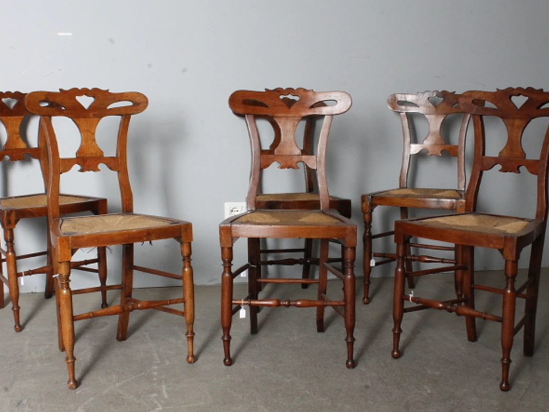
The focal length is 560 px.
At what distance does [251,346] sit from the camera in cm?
216

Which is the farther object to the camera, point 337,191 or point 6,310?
point 337,191

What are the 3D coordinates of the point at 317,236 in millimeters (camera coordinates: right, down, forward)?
(144, 103, 1913)

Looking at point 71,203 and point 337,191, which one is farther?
point 337,191

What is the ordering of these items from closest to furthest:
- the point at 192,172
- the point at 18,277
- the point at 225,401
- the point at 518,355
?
1. the point at 225,401
2. the point at 518,355
3. the point at 18,277
4. the point at 192,172

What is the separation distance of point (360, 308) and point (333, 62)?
129 cm

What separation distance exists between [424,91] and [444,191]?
542 millimetres

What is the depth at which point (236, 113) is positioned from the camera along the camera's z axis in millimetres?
2175

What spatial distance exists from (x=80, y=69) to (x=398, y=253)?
5.97 ft

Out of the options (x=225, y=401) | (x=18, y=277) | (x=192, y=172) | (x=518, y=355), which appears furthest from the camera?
(x=192, y=172)

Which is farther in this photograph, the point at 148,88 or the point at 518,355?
the point at 148,88

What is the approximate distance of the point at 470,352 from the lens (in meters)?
2.11

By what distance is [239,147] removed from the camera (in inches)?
117

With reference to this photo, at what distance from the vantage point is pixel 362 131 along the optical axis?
3.08 meters

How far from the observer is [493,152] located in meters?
3.23

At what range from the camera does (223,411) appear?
167cm

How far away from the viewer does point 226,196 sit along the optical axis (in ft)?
9.87

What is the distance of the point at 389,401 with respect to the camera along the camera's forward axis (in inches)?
68.2

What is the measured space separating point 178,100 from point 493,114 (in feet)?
5.02

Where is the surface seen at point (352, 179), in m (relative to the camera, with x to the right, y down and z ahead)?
(0.43, -0.15, 3.10)

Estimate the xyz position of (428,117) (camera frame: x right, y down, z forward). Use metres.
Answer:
(0.79, -0.45, 2.90)

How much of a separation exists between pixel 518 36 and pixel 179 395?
2.66m

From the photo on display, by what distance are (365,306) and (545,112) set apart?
1151 mm
